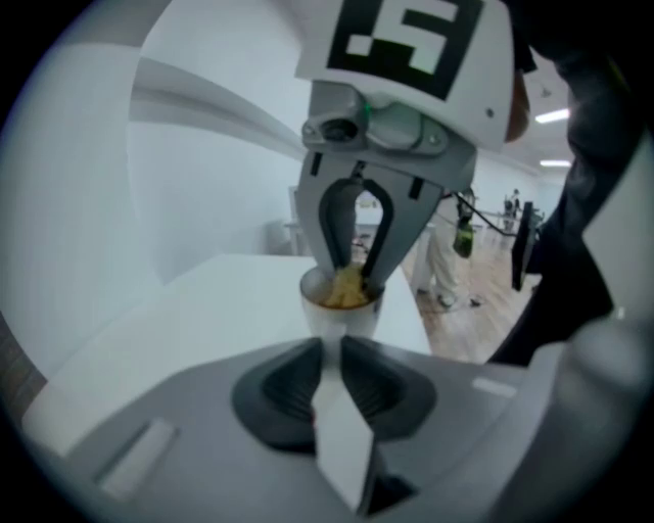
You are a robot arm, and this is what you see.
| the surface at (344, 215) distance from viewpoint (metres) | 0.138 |
| distance from camera to the surface at (230, 298) (metres) | 0.267 |
| depth at the surface at (426, 211) (metres) | 0.096 |
| depth reading for the surface at (374, 219) (metres) | 1.001 |
